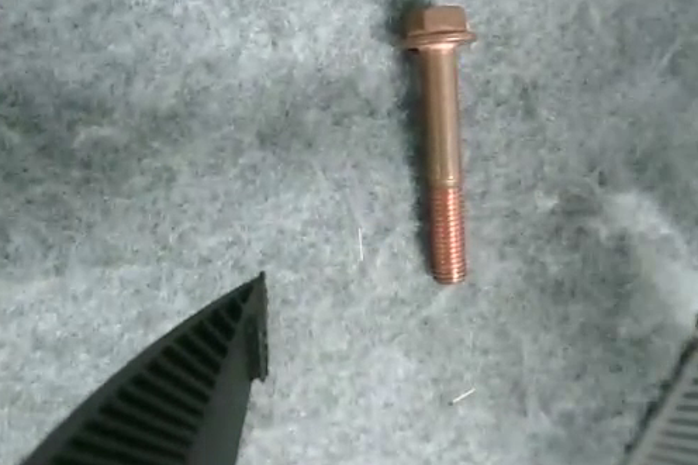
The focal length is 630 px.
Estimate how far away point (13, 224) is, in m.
0.17
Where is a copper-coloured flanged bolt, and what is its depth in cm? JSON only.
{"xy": [438, 30], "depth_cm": 16.7}
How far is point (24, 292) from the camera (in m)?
0.17
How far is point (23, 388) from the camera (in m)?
0.17
